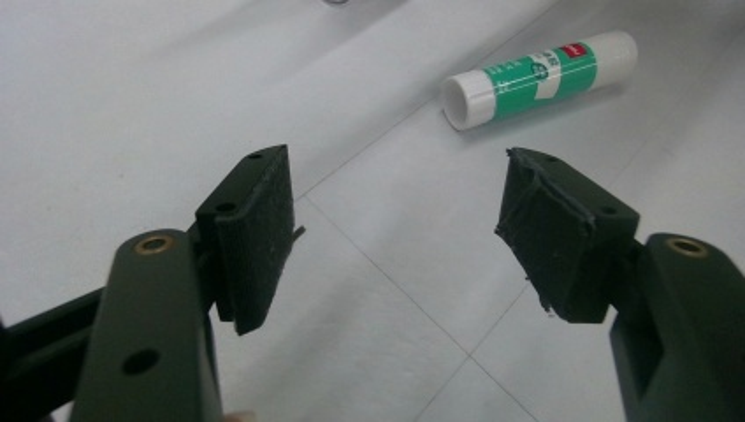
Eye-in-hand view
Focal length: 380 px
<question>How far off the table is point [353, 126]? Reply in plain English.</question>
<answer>Point [353, 126] is 0 mm above the table.</answer>
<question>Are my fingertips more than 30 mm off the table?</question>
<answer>Yes</answer>
